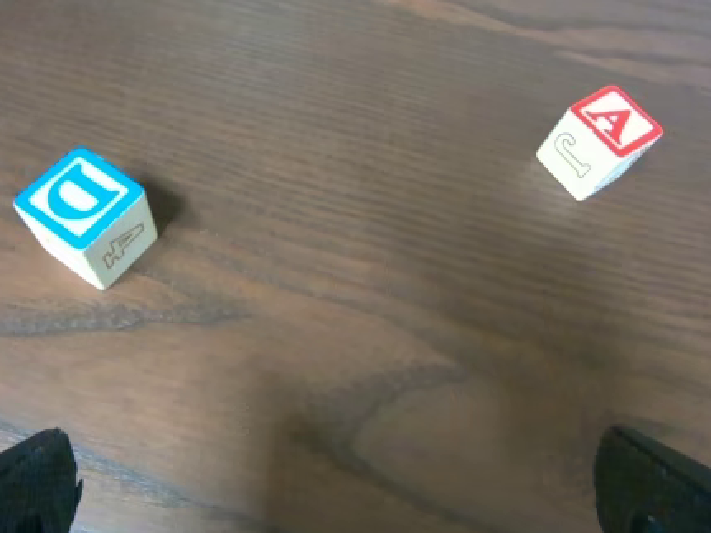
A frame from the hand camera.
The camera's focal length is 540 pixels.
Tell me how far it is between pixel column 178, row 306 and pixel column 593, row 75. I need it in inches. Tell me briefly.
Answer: The distance of pixel column 178, row 306 from pixel column 593, row 75 is about 9.0 inches.
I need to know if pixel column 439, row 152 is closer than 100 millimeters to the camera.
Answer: No.
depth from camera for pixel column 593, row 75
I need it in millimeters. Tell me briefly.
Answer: From the lens, pixel column 593, row 75 is about 274 millimeters away.
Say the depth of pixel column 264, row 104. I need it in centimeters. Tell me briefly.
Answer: Seen from the camera, pixel column 264, row 104 lies at a depth of 23.1 centimeters.
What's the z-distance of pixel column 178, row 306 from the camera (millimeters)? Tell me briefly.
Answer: Seen from the camera, pixel column 178, row 306 lies at a depth of 184 millimeters.
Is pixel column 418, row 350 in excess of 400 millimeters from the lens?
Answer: No.
